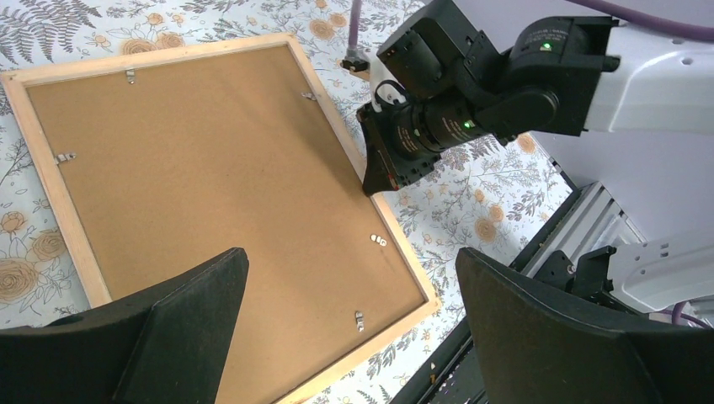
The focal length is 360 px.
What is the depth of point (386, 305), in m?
0.446
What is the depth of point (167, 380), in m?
0.085
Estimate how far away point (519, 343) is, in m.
0.093
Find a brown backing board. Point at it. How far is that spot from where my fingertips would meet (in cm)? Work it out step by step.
Where the fingertips would meet: at (353, 251), depth ≈ 14.9 cm
Brown backing board: at (211, 170), depth ≈ 42.6 cm
Forward = object depth − fingertip depth = 42.6 − 14.9 = 27.7 cm
Right of the fingertips ≈ -17.1 cm
Down from the fingertips ≈ -6.1 cm
Total distance = √(forward² + right² + down²) = √(27.7² + (-17.1)² + (-6.1)²) = 33.1 cm
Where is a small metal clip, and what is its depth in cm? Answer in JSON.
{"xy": [358, 313], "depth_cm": 42.8}
